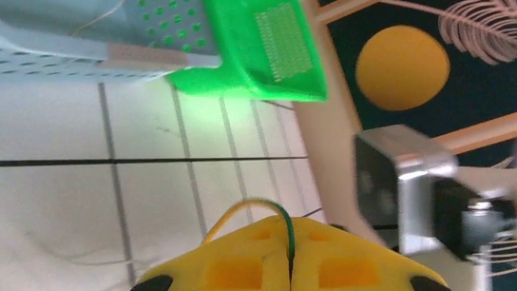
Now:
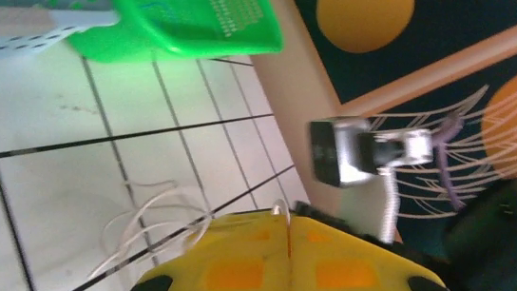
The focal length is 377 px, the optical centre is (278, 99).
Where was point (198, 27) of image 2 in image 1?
[254, 70]
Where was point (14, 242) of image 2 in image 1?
[123, 234]
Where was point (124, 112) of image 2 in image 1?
[198, 139]
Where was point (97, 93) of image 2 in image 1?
[181, 119]
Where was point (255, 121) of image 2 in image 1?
[293, 161]
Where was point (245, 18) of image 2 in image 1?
[295, 67]
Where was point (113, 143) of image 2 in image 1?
[190, 164]
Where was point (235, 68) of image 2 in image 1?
[280, 112]
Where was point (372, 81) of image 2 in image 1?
hidden
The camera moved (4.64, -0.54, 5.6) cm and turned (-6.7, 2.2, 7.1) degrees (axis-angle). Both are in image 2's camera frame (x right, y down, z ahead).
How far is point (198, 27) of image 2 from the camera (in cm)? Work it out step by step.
Same point in image 1: (254, 70)
Lens distortion: small
With the camera's turn undone = (254, 70) rotated by (6.7, -2.2, -7.1) degrees = (233, 29)
Parallax in x = 233 - 198 = 35 px
Pixels from centre = 233 - 278 = -45 px
Depth = (focal length * move right - pixels from centre * move ahead) / parallax = (377 * 4.64 - (-45) * 5.6) / 35 = (1749.28 - (-252)) / 35 = 2001.28 / 35 = 57.2 cm
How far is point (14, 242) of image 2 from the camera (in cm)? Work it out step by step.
Same point in image 1: (123, 234)
Lens distortion: small
With the camera's turn undone = (123, 234) rotated by (6.7, -2.2, -7.1) degrees = (127, 206)
Parallax in x = 127 - 14 = 113 px
Pixels from centre = 127 - 278 = -151 px
Depth = (focal length * move right - pixels from centre * move ahead) / parallax = (377 * 4.64 - (-151) * 5.6) / 113 = (1749.28 - (-845.6)) / 113 = 2594.88 / 113 = 23.0 cm
